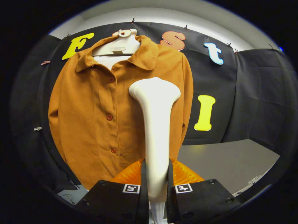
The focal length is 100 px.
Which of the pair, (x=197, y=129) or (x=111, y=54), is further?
(x=197, y=129)

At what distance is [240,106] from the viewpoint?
24.35 inches

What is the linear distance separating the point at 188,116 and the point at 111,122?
0.178 m

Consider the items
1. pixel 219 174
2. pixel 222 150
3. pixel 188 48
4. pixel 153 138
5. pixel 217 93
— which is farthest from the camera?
pixel 217 93

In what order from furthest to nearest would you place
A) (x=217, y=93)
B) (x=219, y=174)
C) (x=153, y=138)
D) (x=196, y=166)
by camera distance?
(x=217, y=93)
(x=196, y=166)
(x=219, y=174)
(x=153, y=138)

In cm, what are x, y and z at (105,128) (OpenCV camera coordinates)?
(-10.2, 4.1, 21.8)

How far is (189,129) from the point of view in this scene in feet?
2.259

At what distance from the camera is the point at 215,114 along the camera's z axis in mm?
687

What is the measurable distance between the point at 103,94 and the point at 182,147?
322mm

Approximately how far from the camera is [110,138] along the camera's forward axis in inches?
8.61

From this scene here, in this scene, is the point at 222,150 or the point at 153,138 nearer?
the point at 153,138

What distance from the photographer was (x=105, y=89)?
212 mm

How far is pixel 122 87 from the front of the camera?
216 millimetres

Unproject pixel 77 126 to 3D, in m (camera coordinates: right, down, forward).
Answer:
(-0.186, 0.040, 0.213)

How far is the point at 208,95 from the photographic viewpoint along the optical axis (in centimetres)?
65.6

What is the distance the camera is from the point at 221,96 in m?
0.662

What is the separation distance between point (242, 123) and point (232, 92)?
1.083 ft

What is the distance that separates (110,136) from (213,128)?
0.790 m

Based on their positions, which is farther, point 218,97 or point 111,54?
point 218,97

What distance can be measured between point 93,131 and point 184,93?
9.58 inches

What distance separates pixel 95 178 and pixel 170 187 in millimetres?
283

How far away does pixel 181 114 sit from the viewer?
8.60 inches

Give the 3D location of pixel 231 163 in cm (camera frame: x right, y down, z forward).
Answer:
(25.2, 18.5, 19.6)
